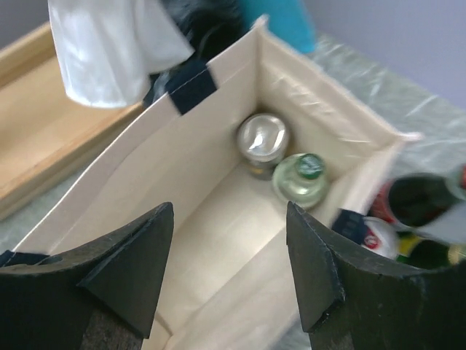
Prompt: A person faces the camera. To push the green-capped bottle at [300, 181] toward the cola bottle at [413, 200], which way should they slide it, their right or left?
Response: Left

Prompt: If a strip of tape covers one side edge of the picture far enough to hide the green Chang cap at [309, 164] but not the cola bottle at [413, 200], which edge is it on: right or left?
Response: Left

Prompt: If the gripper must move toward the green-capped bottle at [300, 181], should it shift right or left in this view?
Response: Right

